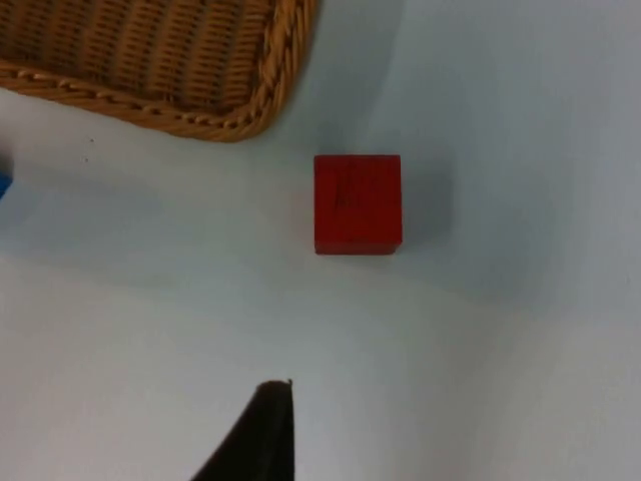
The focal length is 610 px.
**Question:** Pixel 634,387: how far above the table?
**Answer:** 0 mm

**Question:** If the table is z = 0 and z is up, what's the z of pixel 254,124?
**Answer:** 65 mm

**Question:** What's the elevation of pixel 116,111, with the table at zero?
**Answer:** 63 mm

